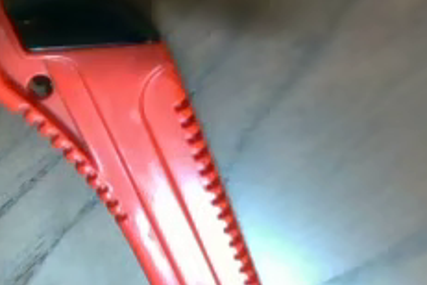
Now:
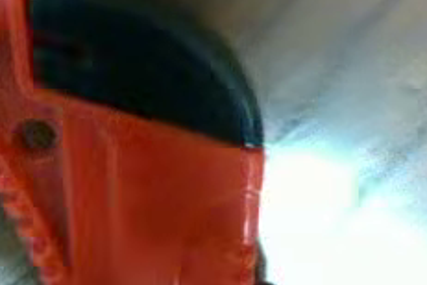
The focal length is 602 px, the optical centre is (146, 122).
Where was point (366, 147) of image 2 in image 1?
[255, 88]
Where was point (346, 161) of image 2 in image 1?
[243, 98]
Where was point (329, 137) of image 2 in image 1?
[231, 81]
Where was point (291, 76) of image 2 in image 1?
[205, 41]
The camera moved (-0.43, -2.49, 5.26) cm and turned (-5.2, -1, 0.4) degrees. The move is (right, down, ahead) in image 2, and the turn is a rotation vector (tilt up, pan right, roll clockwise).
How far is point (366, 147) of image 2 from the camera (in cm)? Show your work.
In image 1: (255, 88)
Lens distortion: small
With the camera's turn undone = (255, 88) rotated by (5.2, 1, -0.4) degrees = (267, 32)
Parallax in y = 32 − 147 = -115 px
Pixels from centre = 32 − 122 = -90 px
Depth = (focal length × move down − pixels from centre × move ahead) / parallax = (602 × (-2.49) − (-90) × 5.26) / (-115) = (-1498.98 − (-473.4)) / (-115) = -1025.58 / (-115) = 8.9 cm
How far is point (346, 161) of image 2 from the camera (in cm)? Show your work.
In image 1: (243, 98)
Lens distortion: small
With the camera's turn undone = (243, 98) rotated by (5.2, 1, -0.4) degrees = (254, 42)
Parallax in y = 42 − 161 = -119 px
Pixels from centre = 42 − 122 = -80 px
Depth = (focal length × move down − pixels from centre × move ahead) / parallax = (602 × (-2.49) − (-80) × 5.26) / (-119) = (-1498.98 − (-420.8)) / (-119) = -1078.18 / (-119) = 9.1 cm
